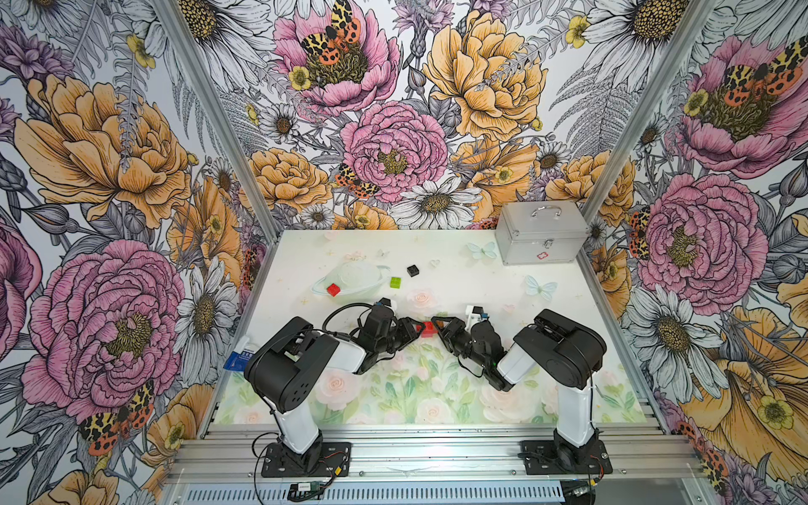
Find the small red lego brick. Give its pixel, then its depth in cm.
(333, 289), 106.6 cm
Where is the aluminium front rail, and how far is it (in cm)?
(380, 453), 113.8 cm
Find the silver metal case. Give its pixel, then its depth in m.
(540, 232), 1.053 m
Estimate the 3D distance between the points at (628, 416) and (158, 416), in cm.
112.0
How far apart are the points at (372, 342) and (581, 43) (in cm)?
89.8
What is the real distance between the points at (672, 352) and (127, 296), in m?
1.269
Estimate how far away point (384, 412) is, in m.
0.830
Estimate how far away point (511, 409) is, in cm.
83.2
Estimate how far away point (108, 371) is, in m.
0.595
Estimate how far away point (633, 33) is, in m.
0.781
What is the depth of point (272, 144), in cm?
99.3
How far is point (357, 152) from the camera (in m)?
1.015
